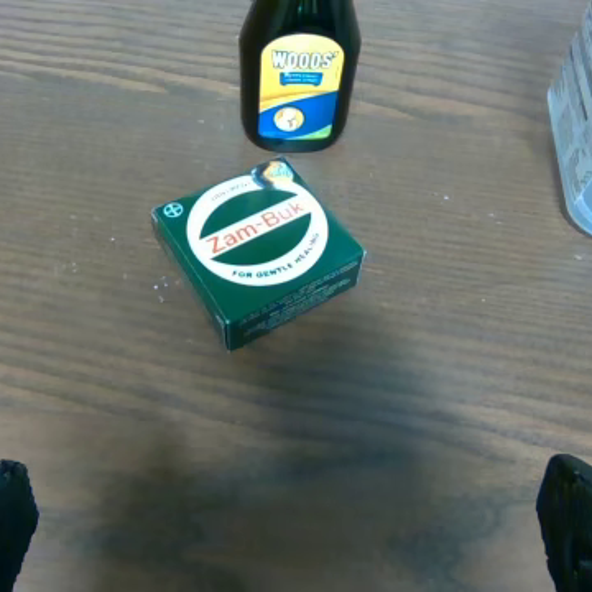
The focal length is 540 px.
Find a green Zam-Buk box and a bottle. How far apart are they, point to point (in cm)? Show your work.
Green Zam-Buk box: at (267, 255), depth ≈ 20.9 cm
Bottle: at (300, 35), depth ≈ 21.9 cm
Gap in the image plane ≈ 9.3 cm
Depth gap = 21.9 - 20.9 = 1.0 cm
Distance = √(gap in the image plane² + depth gap²) = √(9.3² + 1.0²) = 9.4 cm
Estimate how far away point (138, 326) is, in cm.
21.9
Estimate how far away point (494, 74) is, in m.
0.310
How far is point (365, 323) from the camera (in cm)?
22.3
